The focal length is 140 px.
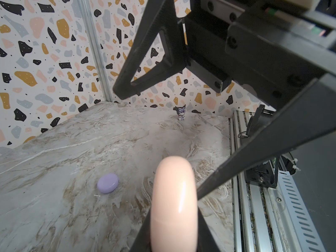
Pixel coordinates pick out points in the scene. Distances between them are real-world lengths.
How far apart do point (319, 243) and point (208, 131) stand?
377 mm

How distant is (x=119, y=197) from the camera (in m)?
0.333

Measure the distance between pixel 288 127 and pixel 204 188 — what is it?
48 mm

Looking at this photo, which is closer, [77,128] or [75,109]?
[77,128]

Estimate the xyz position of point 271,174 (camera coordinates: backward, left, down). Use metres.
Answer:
(-0.354, -0.272, 0.119)

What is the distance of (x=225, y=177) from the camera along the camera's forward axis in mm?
71

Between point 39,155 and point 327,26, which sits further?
point 39,155

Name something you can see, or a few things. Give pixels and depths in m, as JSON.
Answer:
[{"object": "pink charging case", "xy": [173, 202], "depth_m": 0.060}, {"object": "shut lavender case", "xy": [108, 183], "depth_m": 0.346}]

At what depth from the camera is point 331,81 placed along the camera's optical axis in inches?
2.21

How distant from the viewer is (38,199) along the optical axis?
0.336 metres

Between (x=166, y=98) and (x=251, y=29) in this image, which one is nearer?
(x=251, y=29)

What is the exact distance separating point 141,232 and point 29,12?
77.2 cm

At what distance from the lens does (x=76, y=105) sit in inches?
28.80

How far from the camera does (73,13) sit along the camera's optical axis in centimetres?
65.9

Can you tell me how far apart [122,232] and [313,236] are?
1.196ft

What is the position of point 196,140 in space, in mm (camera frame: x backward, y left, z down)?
(-504, -104, 51)

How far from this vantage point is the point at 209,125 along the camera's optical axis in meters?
0.586

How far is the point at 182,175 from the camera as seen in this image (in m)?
0.070
